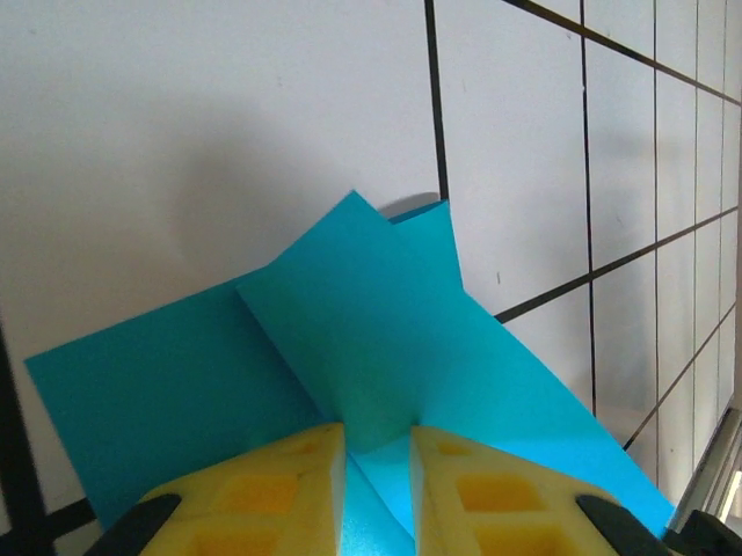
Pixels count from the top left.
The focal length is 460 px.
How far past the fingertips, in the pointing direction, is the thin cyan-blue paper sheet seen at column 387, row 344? Roughly 1.4 cm.
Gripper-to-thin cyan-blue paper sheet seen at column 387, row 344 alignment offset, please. Approximately 0.3 cm right and 1.6 cm up.
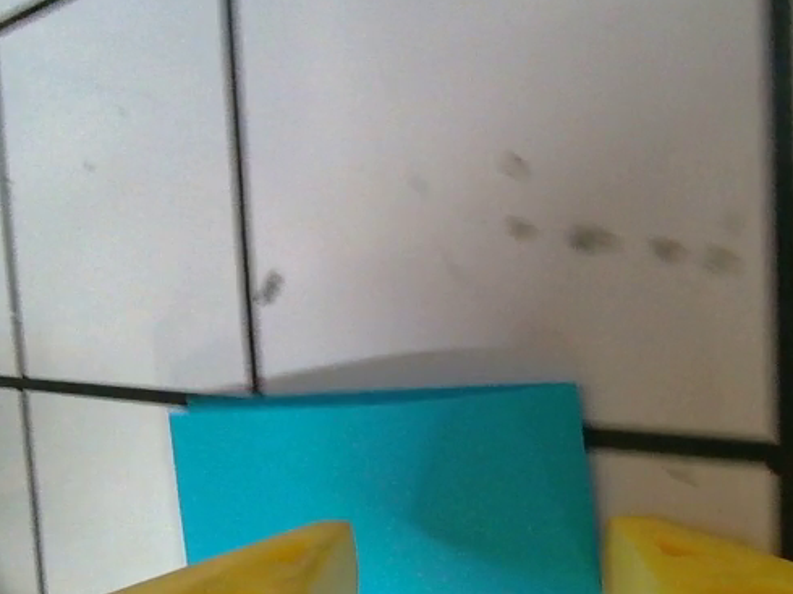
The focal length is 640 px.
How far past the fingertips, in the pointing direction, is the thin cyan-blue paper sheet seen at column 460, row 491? Roughly 1.4 cm.
